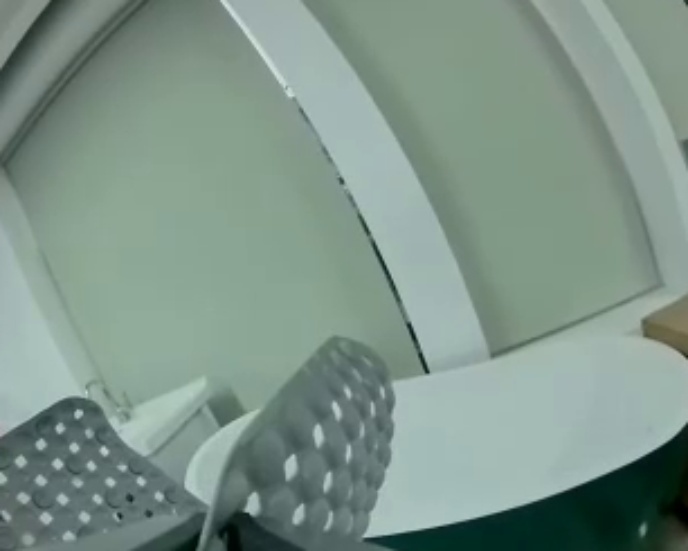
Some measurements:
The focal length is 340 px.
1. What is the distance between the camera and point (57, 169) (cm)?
roughly 135 centimeters
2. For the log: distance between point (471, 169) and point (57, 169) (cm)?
roughly 187 centimeters
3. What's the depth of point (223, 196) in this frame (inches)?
roughly 51 inches
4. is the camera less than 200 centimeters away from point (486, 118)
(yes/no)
yes
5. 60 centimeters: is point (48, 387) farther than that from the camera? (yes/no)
yes
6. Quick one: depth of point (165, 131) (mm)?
roughly 1297 millimeters
